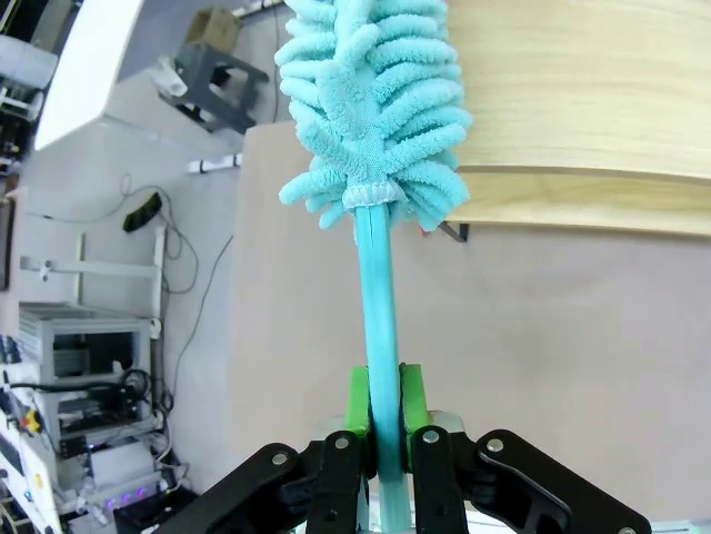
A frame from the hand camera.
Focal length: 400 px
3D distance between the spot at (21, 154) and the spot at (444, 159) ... 5.2m
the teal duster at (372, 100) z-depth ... 0.1m
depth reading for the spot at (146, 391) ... 1.8m
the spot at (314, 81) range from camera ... 0.1m
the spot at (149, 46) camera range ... 2.3m
